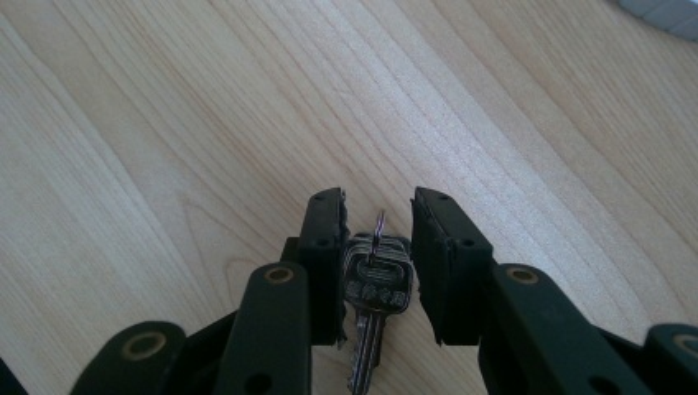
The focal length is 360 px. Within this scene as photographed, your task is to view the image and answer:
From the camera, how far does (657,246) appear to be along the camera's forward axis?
0.426 feet

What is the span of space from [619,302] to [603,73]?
0.08 metres

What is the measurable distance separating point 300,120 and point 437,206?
2.72 inches

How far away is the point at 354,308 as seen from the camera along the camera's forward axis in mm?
129

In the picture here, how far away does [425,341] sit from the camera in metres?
0.14

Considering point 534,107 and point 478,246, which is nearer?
point 478,246

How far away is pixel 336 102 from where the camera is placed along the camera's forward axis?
0.14 m

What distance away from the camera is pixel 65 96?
142 millimetres

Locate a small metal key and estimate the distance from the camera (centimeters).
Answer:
(374, 297), 12.4 centimeters

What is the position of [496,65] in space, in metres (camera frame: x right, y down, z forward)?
(0.055, -0.049, 0.133)

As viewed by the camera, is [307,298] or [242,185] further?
[242,185]

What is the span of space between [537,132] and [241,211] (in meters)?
0.12

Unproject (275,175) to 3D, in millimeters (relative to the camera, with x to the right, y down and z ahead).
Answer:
(-28, -8, 138)

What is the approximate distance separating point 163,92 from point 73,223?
64 millimetres

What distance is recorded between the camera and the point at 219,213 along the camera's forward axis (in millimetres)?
139

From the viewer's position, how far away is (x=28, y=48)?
143 millimetres

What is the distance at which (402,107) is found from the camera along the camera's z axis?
5.30 inches
